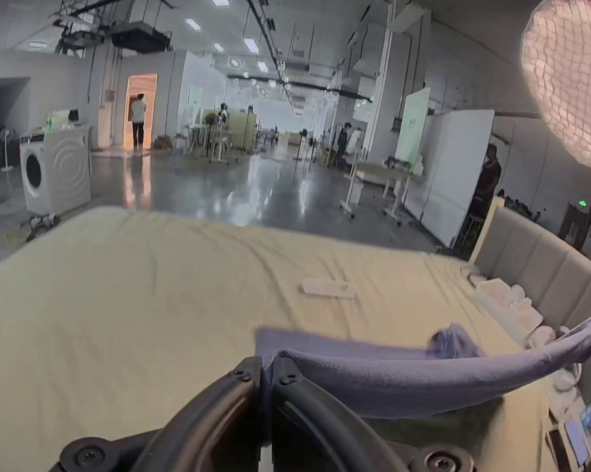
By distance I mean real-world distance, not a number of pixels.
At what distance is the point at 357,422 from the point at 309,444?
16mm

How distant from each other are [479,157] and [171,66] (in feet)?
23.789

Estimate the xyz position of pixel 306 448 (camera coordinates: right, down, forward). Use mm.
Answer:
(5, 66, 59)

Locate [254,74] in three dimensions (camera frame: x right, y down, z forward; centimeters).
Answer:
(-110.4, -478.9, 633.2)

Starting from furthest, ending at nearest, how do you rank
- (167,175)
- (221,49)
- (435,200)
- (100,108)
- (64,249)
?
(221,49)
(100,108)
(167,175)
(435,200)
(64,249)

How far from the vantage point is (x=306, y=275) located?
0.766 metres

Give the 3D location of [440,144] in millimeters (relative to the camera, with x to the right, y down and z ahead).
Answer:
(2212, -1404, 3279)

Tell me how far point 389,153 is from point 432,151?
220.5cm

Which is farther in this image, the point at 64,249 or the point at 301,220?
the point at 301,220

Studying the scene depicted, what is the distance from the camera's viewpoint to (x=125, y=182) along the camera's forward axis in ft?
10.469

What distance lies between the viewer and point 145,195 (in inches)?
110.02

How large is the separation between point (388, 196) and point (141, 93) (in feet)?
22.912

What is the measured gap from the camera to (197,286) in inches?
23.78

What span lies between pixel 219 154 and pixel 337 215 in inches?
142.57

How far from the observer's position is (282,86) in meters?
6.257

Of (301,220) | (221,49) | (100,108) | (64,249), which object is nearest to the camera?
(64,249)

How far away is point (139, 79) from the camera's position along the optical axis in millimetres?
5329

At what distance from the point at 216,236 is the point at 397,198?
3637 mm

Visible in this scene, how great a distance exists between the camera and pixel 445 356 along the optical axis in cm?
49.8

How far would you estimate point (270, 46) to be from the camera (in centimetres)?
593.6

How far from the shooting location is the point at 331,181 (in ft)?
17.328

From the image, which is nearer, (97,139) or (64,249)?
(64,249)
